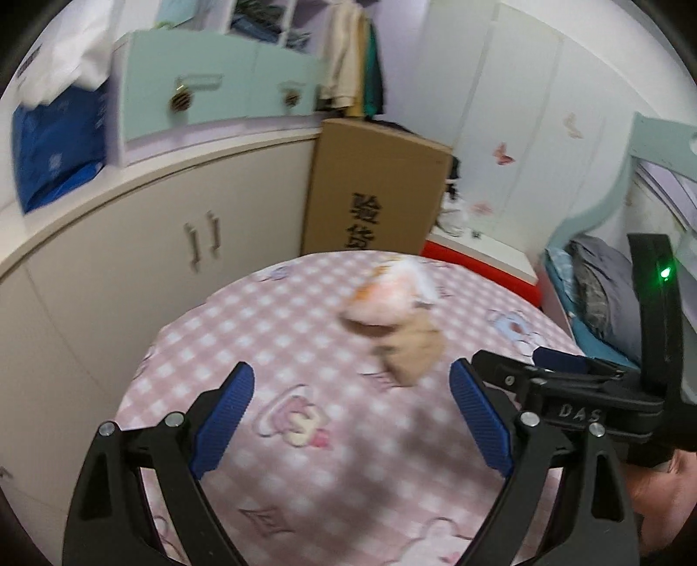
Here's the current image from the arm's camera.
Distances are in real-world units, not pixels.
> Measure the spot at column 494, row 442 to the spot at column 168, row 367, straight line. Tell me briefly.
Straight line: 22.2 centimeters.
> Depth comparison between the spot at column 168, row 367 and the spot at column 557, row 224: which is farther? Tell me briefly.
The spot at column 557, row 224 is the farther one.
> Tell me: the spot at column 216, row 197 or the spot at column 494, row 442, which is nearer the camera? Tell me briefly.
That's the spot at column 494, row 442.
